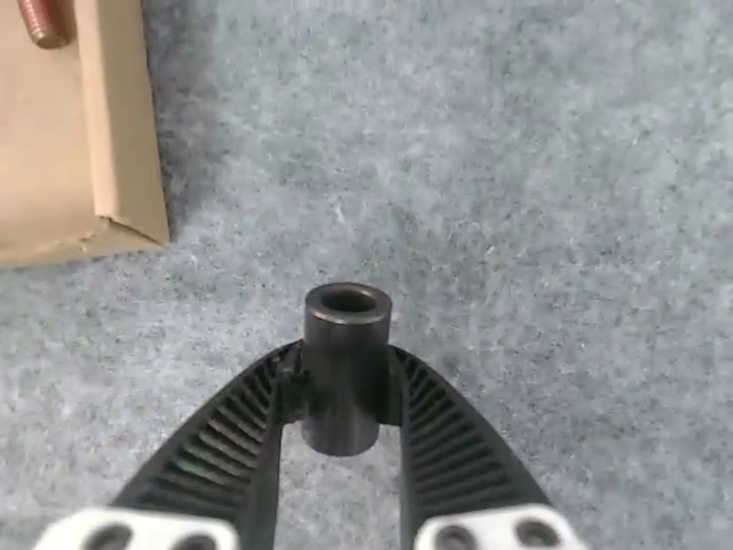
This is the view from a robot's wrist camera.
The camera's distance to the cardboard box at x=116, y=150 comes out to 5.0 inches.
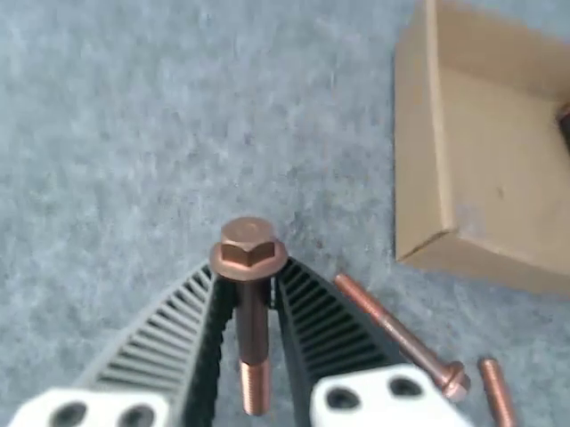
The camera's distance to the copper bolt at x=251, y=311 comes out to 4.6 inches.
